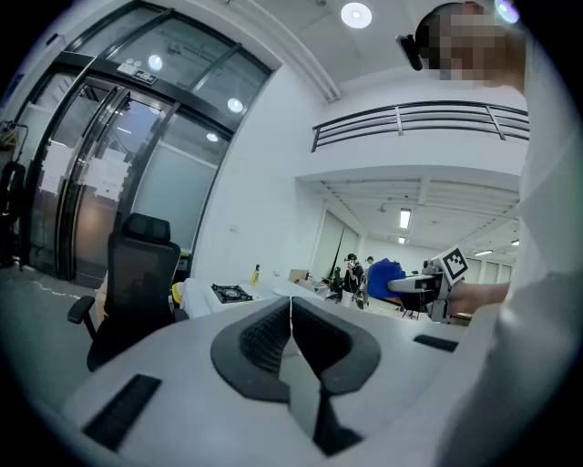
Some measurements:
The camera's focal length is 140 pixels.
Can you tell how far the stove at pixel column 230, row 292 is from the camera? Answer in metres.
0.80 m

I want to know how far the spot at column 299, row 108 is from the stove at pixel column 230, row 292. Answer in metres.
3.22 m

whats closer to the camera the spot at column 247, row 269 or the spot at column 296, row 289
The spot at column 296, row 289

Which of the spot at column 373, row 207 and the spot at column 299, row 108 is the camera farther from?
The spot at column 373, row 207

Which object has the greater depth, the spot at column 244, row 211 or the spot at column 316, row 275?
The spot at column 316, row 275

Not the pixel distance, the real one: how far is the spot at column 373, row 207 from the spot at column 409, row 229? Answer in metres.
1.70 m

How much distance separates the camera from the spot at column 409, row 229? Answer in metres.
3.46 m

Judging from the image, how far is the spot at column 316, row 275 from the spot at column 244, row 211? Answer in metres.
2.79 m

